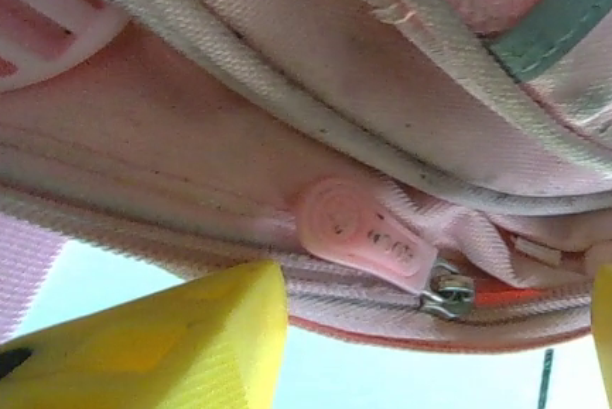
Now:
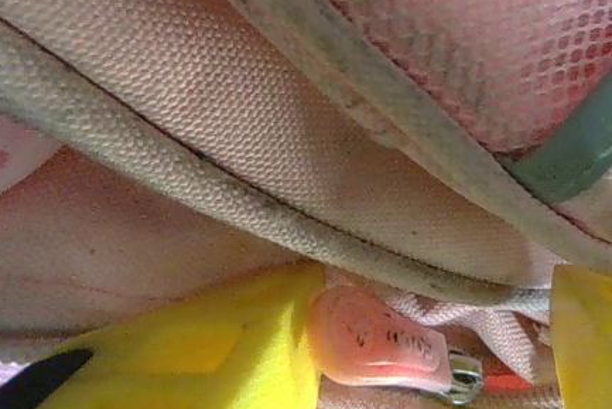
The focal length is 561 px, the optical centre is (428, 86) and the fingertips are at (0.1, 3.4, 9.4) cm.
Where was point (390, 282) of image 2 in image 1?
[384, 169]
